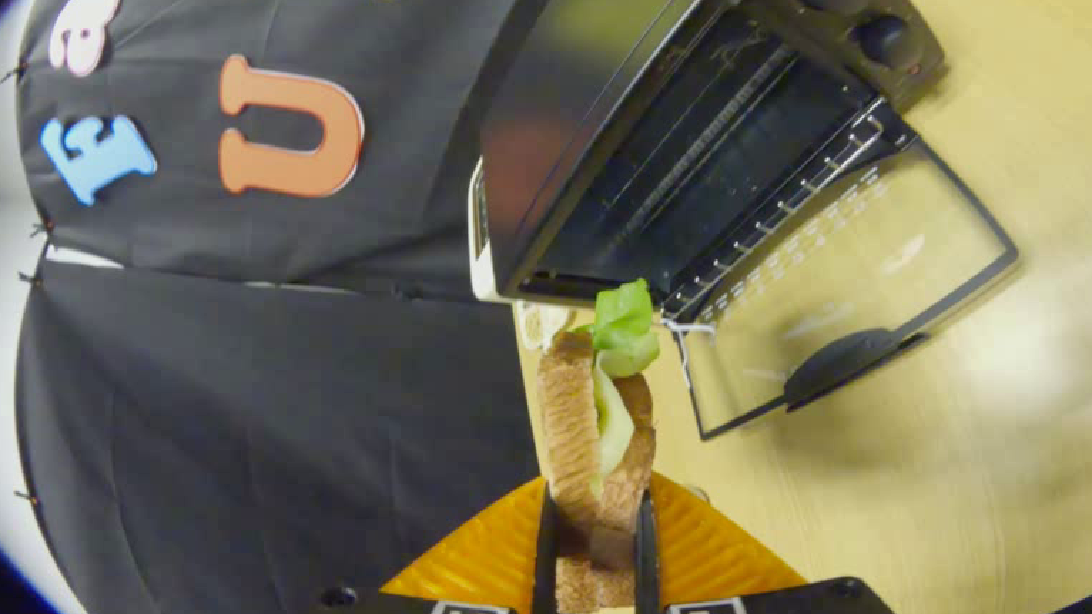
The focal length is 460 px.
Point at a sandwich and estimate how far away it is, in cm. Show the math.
Location: (586, 463)
Edges: (546, 447), (655, 447)
Span in pixels = 655 − 546 = 109 px
Real span ≈ 3.1 cm
Depth = focal length × real span / span in pixels = 460 × 3.1 / 109 = 13.1 cm
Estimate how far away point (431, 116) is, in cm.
62.6
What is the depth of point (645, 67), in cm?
20.1
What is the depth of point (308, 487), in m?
0.694
